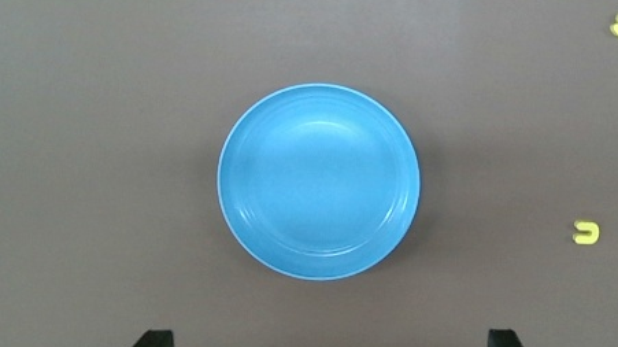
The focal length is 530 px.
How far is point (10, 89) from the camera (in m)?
0.532
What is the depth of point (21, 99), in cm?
53.4
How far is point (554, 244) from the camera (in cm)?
55.6
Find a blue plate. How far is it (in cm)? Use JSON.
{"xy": [317, 181], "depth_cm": 54.0}
